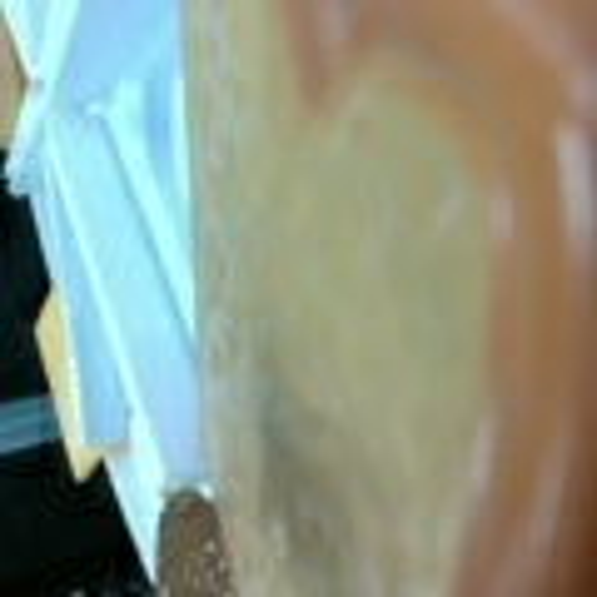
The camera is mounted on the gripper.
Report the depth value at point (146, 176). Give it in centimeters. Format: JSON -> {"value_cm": 14.4}
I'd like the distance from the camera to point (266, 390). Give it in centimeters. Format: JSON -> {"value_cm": 6.4}
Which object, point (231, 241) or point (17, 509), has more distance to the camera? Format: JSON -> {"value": "point (17, 509)"}
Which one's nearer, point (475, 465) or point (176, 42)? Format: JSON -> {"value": "point (475, 465)"}
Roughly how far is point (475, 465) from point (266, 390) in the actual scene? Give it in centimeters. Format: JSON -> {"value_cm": 3.8}
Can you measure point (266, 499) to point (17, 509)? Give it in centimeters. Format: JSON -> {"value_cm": 67.5}
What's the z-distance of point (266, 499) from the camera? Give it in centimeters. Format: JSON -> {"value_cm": 7.0}
